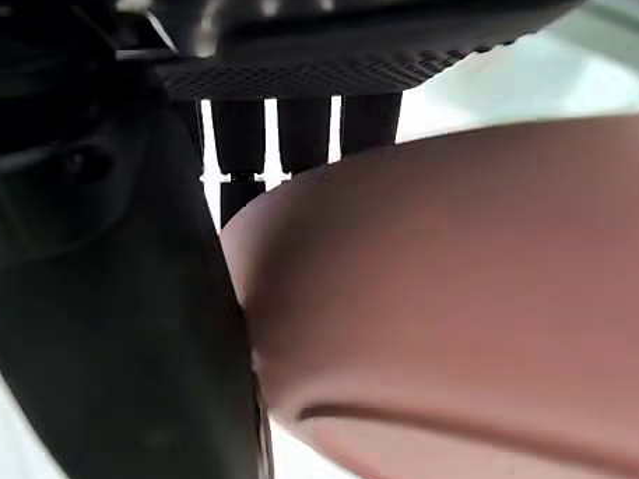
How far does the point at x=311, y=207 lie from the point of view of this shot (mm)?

86 millimetres

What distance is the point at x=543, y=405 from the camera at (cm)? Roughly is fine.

8 centimetres

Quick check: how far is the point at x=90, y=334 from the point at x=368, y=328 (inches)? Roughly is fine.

2 inches

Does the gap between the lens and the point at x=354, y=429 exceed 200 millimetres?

No

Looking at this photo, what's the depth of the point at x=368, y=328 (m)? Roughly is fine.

0.08 metres

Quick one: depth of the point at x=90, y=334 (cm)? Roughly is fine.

6 centimetres

